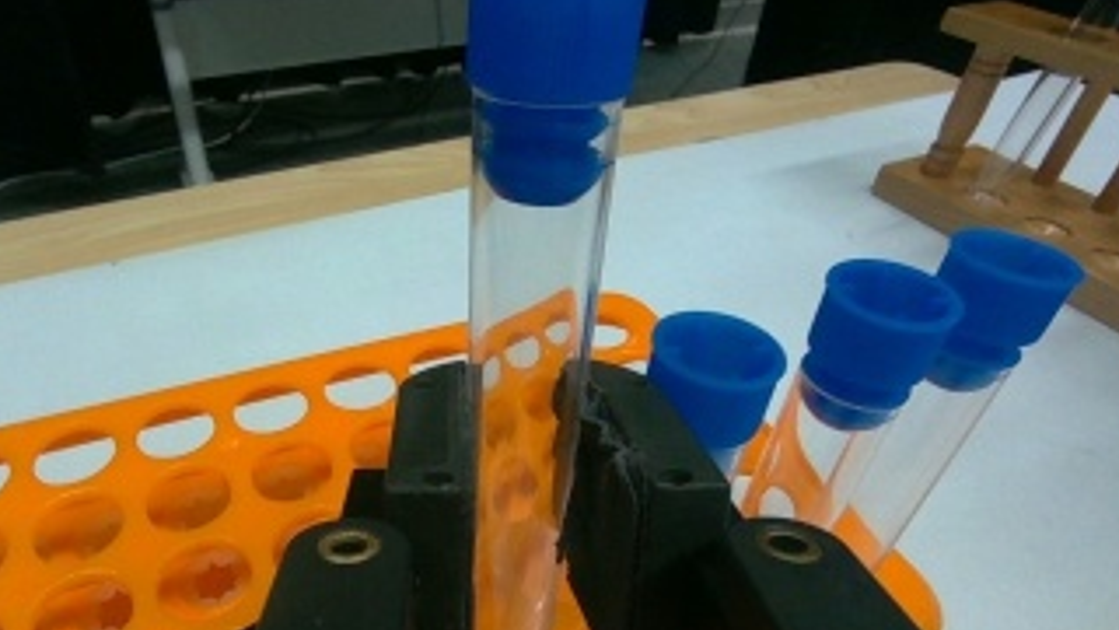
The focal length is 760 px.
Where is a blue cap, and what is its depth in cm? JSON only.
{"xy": [715, 365], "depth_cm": 7.9}
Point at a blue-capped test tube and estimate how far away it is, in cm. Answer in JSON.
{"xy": [550, 29], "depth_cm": 5.3}
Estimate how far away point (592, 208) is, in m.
0.064
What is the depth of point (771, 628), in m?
0.061
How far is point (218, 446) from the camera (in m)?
0.175
